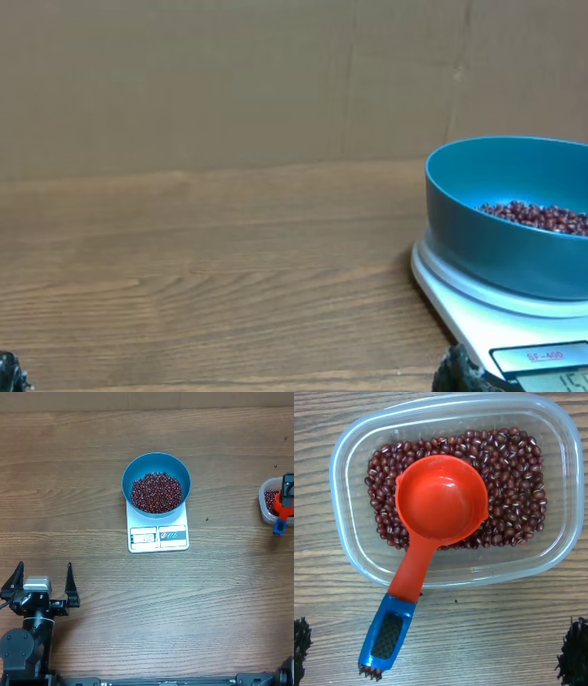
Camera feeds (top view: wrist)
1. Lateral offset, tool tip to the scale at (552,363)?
Right: 0.204 metres
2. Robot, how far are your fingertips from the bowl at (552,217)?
Roughly 0.371 metres
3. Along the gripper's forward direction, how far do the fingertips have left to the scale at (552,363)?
Roughly 0.137 metres
